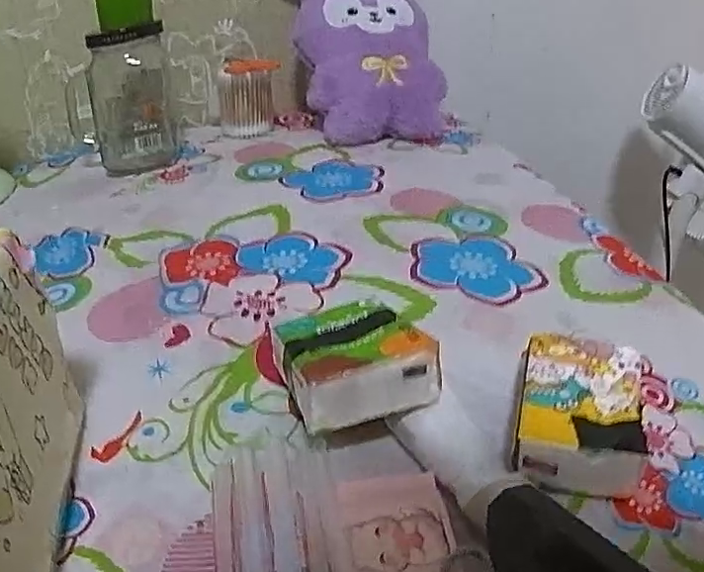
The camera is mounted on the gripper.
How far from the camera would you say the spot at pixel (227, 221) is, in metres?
It's roughly 0.432 metres from the lens.
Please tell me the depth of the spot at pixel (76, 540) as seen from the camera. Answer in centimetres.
It's about 19.8 centimetres away.
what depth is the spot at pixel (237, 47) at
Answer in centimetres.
It's 64.4 centimetres away.
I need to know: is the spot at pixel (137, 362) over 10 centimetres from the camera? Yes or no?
yes
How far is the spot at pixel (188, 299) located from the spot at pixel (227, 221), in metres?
Approximately 0.107 metres.
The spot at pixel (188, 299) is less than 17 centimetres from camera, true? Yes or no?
no
